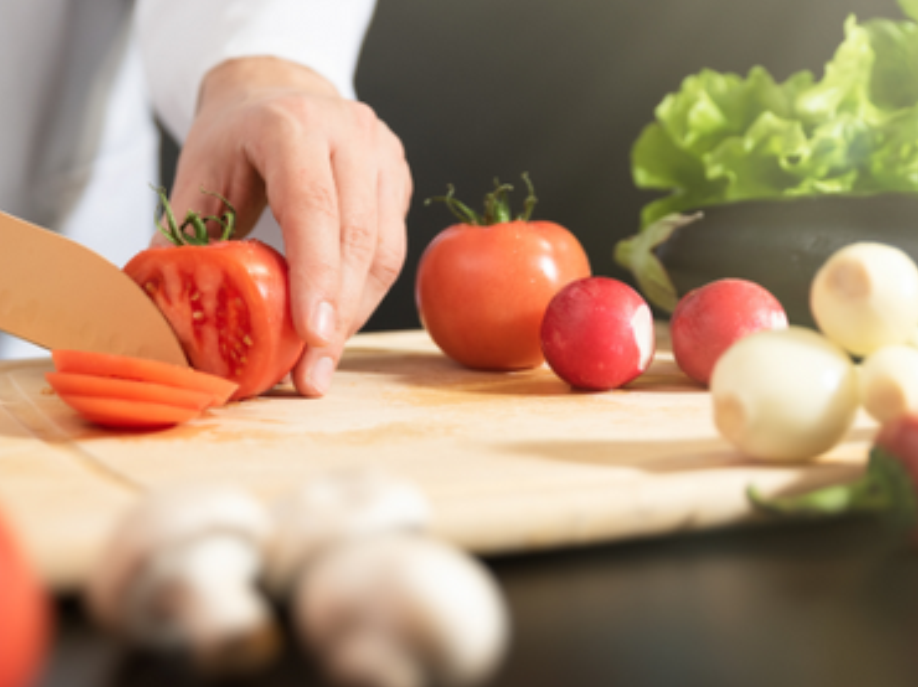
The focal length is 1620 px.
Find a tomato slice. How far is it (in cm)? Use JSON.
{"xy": [140, 370], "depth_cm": 65.7}
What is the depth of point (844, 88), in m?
0.920
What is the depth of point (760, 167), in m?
0.958
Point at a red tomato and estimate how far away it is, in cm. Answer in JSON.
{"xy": [494, 288], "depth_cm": 80.2}
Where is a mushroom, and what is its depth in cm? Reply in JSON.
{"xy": [189, 579], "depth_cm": 42.3}
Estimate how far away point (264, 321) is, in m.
0.721
